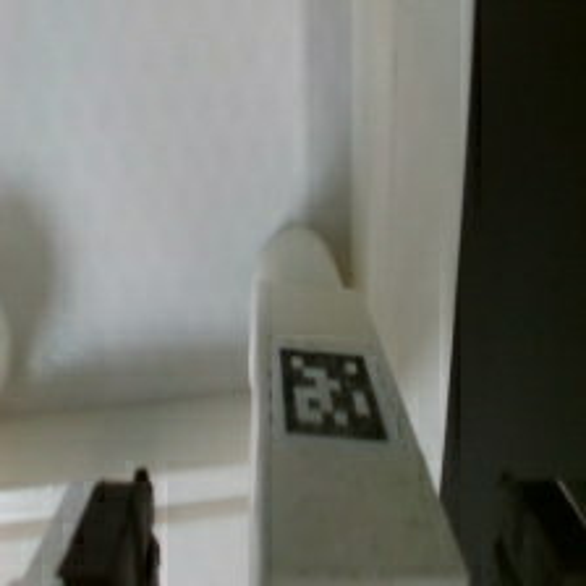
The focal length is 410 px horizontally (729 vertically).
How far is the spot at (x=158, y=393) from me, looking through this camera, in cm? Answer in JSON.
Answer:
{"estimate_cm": 15.0}
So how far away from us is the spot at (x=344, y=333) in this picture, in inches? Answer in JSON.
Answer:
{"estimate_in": 4.1}
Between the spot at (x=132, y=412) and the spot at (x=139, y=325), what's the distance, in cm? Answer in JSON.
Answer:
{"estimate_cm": 1.9}
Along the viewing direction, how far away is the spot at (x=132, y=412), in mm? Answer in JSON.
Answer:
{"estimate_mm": 149}
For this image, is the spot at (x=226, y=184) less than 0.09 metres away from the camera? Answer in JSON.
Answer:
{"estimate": false}
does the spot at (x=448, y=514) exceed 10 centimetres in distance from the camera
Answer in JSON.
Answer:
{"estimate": true}
